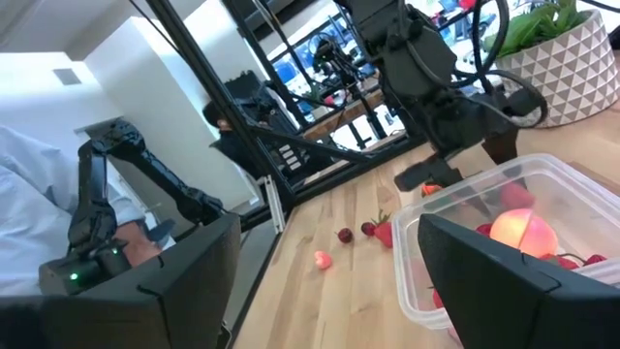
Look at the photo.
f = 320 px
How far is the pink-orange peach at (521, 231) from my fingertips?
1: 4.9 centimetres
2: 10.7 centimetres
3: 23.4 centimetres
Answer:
3: 23.4 centimetres
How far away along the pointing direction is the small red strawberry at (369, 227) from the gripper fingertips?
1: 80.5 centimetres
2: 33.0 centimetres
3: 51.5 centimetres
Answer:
2: 33.0 centimetres
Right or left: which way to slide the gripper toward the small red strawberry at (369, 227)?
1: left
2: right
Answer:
2: right
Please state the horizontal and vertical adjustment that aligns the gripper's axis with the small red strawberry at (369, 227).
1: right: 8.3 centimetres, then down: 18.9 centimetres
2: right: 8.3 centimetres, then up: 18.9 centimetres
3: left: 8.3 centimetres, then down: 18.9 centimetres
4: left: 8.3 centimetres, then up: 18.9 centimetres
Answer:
1: right: 8.3 centimetres, then down: 18.9 centimetres
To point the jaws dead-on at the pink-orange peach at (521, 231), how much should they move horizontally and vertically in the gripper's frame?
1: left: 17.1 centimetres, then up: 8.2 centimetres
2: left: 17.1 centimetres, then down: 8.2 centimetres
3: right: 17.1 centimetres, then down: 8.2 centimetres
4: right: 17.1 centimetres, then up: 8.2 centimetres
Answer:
3: right: 17.1 centimetres, then down: 8.2 centimetres
